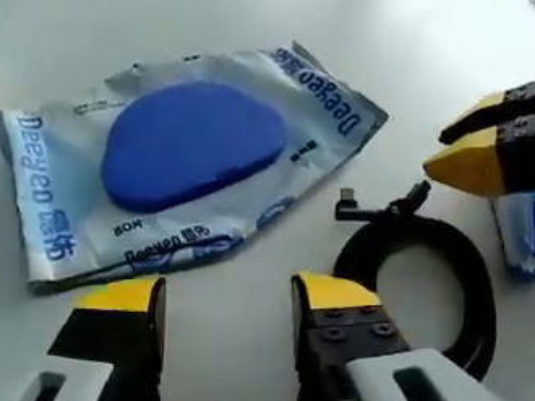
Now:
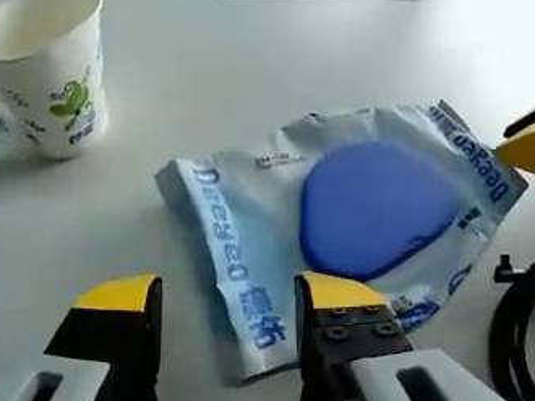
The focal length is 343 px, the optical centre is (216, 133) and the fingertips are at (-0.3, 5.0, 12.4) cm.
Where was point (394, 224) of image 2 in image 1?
[205, 158]
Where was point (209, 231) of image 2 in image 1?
[16, 162]
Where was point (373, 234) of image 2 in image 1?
[178, 167]
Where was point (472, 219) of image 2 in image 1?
[306, 152]
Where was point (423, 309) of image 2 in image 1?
[227, 241]
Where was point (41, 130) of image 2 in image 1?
out of view
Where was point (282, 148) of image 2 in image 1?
[101, 96]
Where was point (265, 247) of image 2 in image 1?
[70, 178]
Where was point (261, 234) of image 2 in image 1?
[69, 168]
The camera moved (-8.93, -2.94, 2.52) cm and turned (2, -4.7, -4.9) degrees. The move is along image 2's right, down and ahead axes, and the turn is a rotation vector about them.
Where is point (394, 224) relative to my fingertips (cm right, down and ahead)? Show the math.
Match in image 1: (205, 158)
Lens distortion: too large to triangulate
Depth ≈ 15.8 cm
Right of the camera ≈ 9.4 cm
Down from the camera ≈ 4.8 cm
Offset = (right, down, depth) − fingertips = (9.4, 4.8, 15.8) − (-0.3, 5.0, 12.4) = (9.7, -0.2, 3.4) cm
Would the fingertips close on that exact spot? no
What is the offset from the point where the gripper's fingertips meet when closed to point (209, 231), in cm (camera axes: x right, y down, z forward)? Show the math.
Match in image 1: (16, 162)
Lens distortion: too large to triangulate
Depth ≈ 14.1 cm
Right of the camera = (x − centre x) × depth ÷ focal length = (209 − 216) × 14.1 ÷ 343 = -0.3 cm
Down from the camera = (y − centre y) × depth ÷ focal length = (231 − 133) × 14.1 ÷ 343 = 4.0 cm
Offset = (right, down, depth) − fingertips = (-0.3, 4.0, 14.1) − (-0.3, 5.0, 12.4) = (0.0, -1.0, 1.7) cm
Would the fingertips close on that exact spot? no
